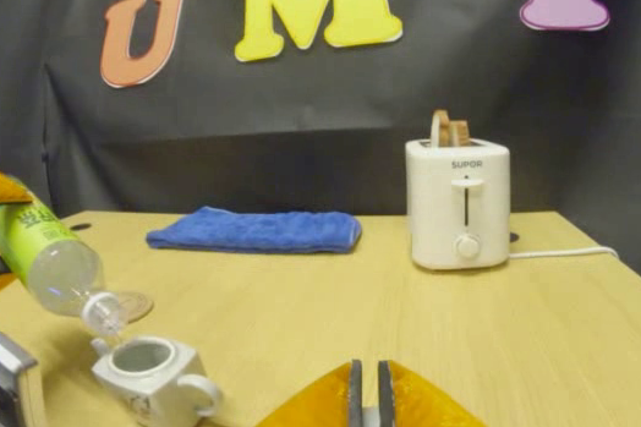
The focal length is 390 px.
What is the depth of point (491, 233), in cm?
45.8
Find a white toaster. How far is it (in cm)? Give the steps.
Position in the image: (456, 174)
Opposite edges: (407, 204), (509, 204)
Size in the image = 509 - 407 = 102 px
Physical size ≈ 12.5 cm
Distance from the camera = focal length × physical size / size in the image = 390 × 12.5 / 102 = 47.8 cm
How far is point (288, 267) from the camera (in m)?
0.509
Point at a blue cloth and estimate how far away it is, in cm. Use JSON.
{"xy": [223, 231], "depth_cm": 59.8}
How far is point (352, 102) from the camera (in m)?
0.688
